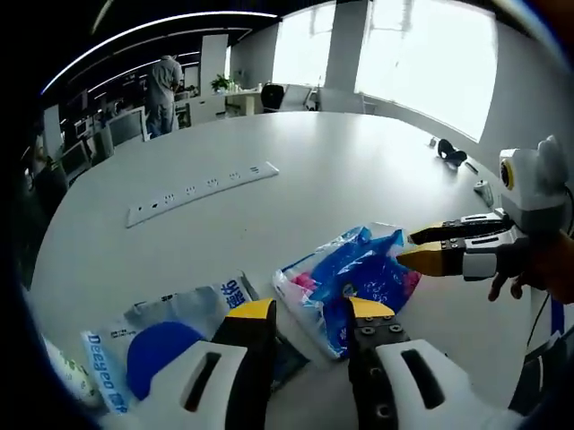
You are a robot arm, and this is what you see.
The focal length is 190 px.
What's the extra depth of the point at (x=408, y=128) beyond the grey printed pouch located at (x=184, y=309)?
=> Around 956mm
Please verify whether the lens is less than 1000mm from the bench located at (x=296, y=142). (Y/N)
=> Y
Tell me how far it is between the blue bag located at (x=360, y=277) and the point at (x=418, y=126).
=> Around 2234mm
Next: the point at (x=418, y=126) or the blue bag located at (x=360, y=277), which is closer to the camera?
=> The blue bag located at (x=360, y=277)
